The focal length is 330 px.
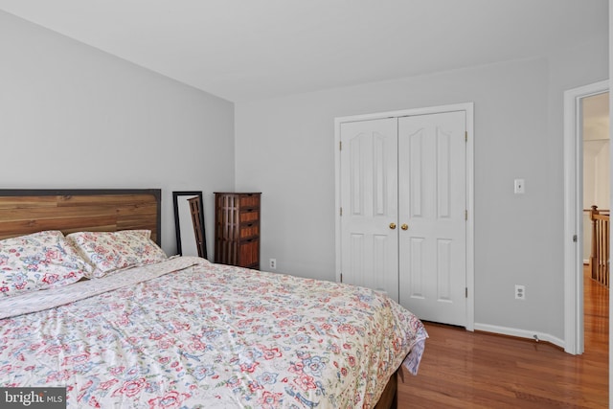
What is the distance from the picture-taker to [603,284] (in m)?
4.49

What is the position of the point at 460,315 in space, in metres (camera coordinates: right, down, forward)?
(1.43, 1.03, 3.07)

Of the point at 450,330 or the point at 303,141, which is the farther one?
the point at 303,141

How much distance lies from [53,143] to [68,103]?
0.32m

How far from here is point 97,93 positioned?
2609 millimetres

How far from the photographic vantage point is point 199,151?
11.9ft

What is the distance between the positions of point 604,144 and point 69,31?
7809mm

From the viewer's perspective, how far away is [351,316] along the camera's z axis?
154cm

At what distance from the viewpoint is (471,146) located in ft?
9.79

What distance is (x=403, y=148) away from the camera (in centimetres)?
325

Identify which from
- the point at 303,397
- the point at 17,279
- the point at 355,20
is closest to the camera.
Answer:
the point at 303,397

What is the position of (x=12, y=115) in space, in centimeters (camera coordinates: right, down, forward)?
(-188, -57, 212)

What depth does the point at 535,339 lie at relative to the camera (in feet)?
9.18

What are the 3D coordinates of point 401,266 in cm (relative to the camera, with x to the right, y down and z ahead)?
(95, 62, 329)

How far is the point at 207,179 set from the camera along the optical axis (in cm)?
372

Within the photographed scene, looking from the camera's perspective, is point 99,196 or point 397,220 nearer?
point 99,196

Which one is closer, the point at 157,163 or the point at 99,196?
the point at 99,196

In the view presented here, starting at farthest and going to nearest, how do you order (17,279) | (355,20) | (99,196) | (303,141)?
(303,141), (99,196), (355,20), (17,279)

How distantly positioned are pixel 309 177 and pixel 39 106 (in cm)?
241

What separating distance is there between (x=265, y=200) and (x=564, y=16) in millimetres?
3091

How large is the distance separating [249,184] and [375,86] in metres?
1.86

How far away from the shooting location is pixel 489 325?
297 centimetres

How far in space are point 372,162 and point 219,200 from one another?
171cm
